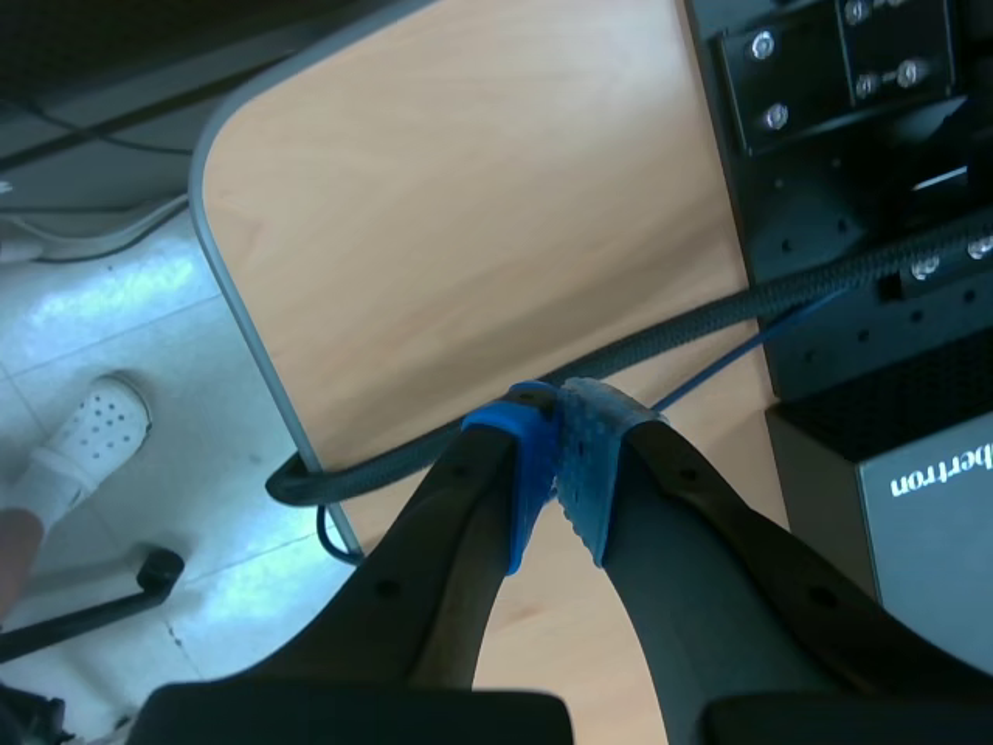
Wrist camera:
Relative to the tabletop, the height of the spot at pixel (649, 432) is 20.4 centimeters.
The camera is 29.7 centimeters above the tabletop.
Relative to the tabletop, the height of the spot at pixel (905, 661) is 25.3 centimeters.
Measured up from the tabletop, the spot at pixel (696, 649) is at 23.2 centimeters.
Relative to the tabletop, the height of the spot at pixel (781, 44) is 1.8 centimeters.
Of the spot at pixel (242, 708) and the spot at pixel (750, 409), the spot at pixel (242, 708) is higher.
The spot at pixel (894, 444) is 7.5 centimeters above the tabletop.
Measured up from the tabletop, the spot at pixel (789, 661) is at 24.9 centimeters.
